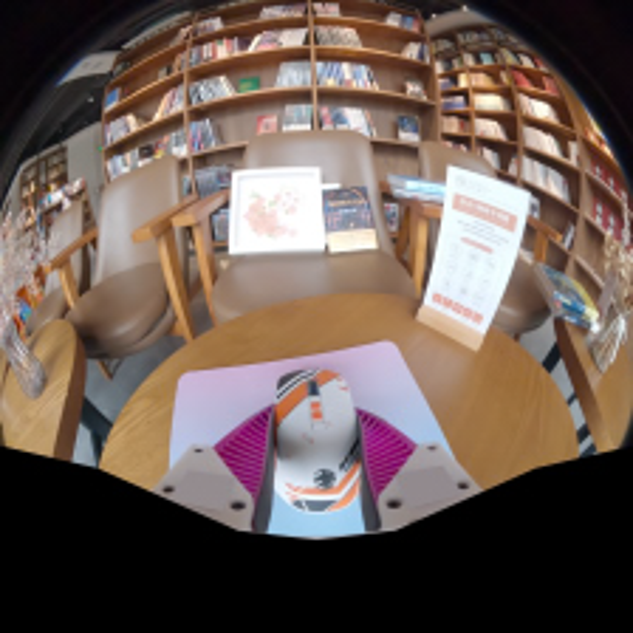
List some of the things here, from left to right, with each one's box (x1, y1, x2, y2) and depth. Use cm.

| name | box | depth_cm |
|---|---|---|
| brown leather armchair | [51, 155, 195, 359] | 56.8 |
| brown leather armchair | [172, 130, 415, 325] | 59.2 |
| white framed floral picture | [229, 167, 325, 254] | 69.2 |
| dark book | [322, 187, 379, 252] | 70.2 |
| dark book | [398, 116, 418, 141] | 128.7 |
| brown leather armchair | [407, 141, 562, 336] | 49.0 |
| white sign with wooden base | [418, 167, 531, 350] | 20.6 |

